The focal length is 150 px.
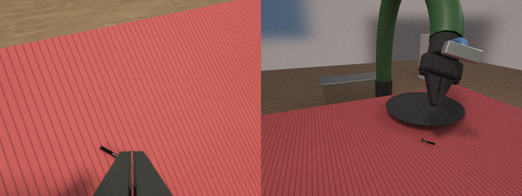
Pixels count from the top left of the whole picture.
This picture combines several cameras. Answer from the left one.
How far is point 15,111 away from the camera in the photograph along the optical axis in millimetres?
179

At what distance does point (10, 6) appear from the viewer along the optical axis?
33.59 inches

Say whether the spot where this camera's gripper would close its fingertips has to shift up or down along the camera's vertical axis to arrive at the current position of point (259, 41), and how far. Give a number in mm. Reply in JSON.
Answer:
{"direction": "up", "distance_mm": 170}

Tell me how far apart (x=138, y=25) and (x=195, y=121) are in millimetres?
192

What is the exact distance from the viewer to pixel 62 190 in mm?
177

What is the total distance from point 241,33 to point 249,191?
312mm

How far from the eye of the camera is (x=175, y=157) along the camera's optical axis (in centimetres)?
22.4

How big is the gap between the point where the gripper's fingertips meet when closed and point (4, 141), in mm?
166

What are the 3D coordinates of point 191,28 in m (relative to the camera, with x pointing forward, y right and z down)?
(0.283, 0.120, -0.136)

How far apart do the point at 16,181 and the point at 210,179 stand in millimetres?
270

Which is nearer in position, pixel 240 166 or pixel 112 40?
pixel 112 40

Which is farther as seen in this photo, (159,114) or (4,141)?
(159,114)

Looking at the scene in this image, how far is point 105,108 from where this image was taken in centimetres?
21.0

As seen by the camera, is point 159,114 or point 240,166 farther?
point 240,166

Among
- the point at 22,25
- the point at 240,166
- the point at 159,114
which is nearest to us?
the point at 159,114

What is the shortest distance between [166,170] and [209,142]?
0.297ft

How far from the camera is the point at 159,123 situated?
8.96 inches

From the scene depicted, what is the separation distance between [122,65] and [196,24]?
7.16 inches

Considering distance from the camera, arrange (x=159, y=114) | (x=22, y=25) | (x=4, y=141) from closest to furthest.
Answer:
1. (x=4, y=141)
2. (x=159, y=114)
3. (x=22, y=25)

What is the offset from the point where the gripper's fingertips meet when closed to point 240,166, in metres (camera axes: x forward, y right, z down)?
(0.155, 0.192, 0.078)

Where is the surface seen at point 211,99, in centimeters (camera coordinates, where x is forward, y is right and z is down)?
(26.4, 14.7, 0.3)

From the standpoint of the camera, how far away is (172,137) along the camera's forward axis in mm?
229

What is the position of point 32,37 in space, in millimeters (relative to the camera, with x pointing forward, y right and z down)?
(854, -575, -357)

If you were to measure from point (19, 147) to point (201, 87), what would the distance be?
287 mm

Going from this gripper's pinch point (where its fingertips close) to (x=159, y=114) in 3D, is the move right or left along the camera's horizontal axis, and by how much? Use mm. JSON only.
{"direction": "right", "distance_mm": 45}

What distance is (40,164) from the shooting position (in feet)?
0.577

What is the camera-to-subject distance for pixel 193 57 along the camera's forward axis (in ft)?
0.888
